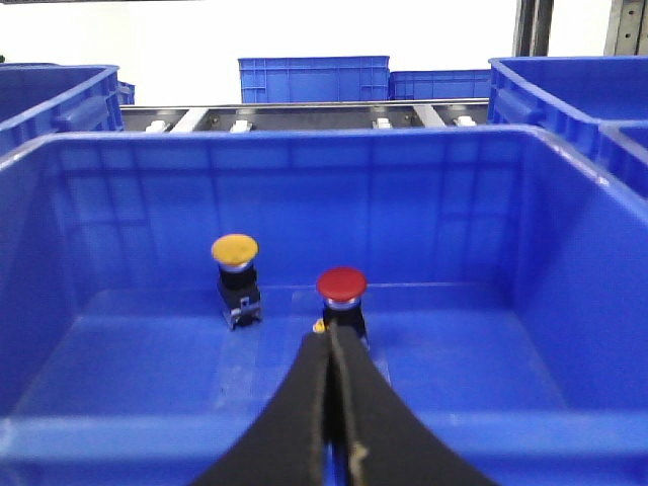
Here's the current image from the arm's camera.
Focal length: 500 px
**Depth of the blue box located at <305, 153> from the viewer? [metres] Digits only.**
0.427

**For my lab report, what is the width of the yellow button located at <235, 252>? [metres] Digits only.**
0.039

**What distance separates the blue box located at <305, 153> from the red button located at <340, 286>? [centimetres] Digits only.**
12.3

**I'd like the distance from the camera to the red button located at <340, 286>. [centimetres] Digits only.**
37.4

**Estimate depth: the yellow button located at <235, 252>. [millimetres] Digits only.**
415

